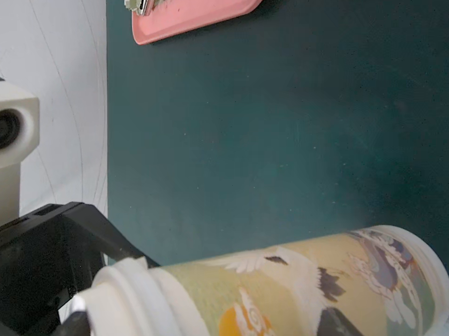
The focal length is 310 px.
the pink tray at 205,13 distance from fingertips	31.8 cm
